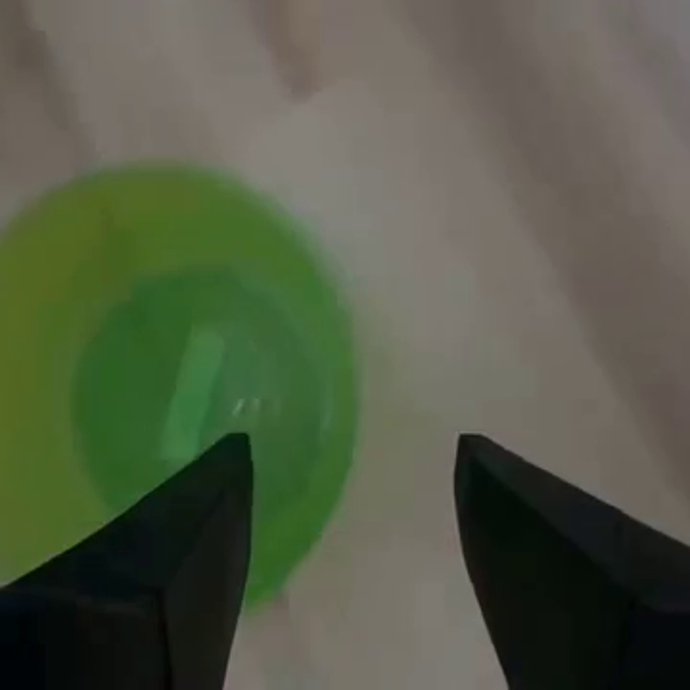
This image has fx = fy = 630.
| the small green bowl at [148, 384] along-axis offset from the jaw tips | 0.086 m |
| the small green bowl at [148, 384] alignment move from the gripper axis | 0.057 m to the left; 0.025 m down |
